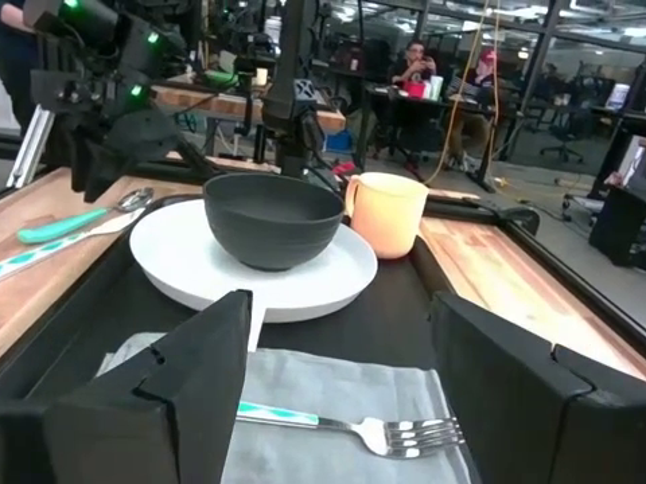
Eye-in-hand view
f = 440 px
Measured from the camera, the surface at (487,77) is 372cm away.
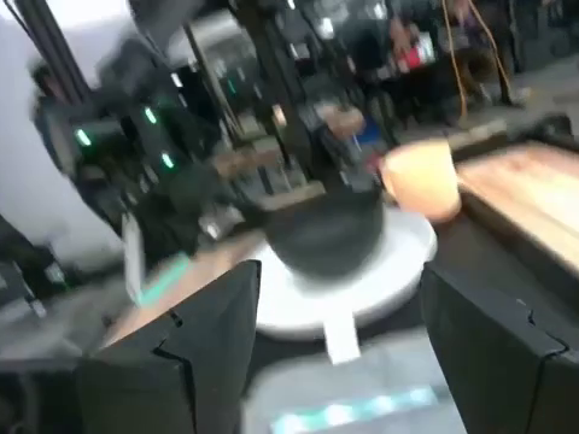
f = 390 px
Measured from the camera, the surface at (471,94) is 362cm away.
